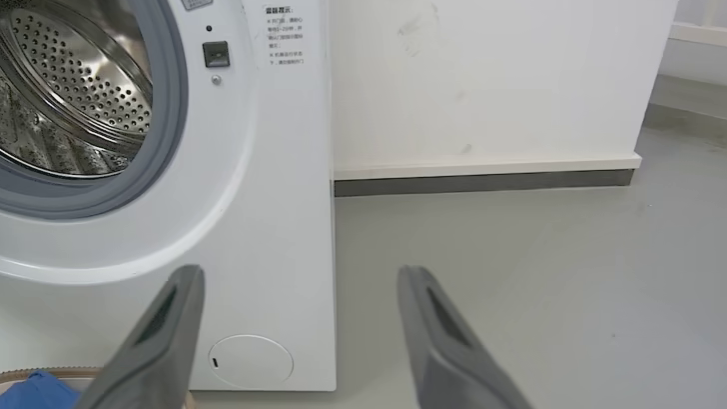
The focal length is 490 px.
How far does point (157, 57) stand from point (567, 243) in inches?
33.62

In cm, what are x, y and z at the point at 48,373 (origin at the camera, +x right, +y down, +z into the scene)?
(-36.3, 19.3, 50.8)

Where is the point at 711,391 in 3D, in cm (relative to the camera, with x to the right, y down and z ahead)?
(48.4, 26.2, 72.5)

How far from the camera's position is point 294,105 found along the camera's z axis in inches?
17.68

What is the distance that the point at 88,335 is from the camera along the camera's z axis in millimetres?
585

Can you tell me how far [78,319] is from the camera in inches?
22.49

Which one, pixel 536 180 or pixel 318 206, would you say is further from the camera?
pixel 536 180

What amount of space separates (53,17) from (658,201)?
1239 millimetres

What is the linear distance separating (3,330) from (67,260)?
0.529ft

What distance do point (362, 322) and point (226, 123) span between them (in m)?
0.470

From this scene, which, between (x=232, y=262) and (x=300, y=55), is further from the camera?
(x=232, y=262)

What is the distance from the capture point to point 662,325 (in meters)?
0.838

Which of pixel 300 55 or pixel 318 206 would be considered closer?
pixel 300 55

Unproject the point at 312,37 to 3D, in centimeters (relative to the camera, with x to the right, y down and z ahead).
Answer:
(-4.4, -13.8, 42.1)

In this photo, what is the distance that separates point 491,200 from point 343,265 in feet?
1.336

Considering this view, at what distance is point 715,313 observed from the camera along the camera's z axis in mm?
861

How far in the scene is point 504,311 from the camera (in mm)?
861

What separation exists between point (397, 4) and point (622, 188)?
0.664 m

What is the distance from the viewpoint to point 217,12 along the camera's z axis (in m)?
0.424

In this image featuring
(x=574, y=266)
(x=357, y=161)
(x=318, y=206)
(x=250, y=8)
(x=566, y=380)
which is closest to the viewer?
(x=250, y=8)

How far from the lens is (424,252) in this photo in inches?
39.28

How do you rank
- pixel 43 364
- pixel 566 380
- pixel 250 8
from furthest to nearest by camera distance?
pixel 566 380 → pixel 43 364 → pixel 250 8

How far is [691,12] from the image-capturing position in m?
1.597
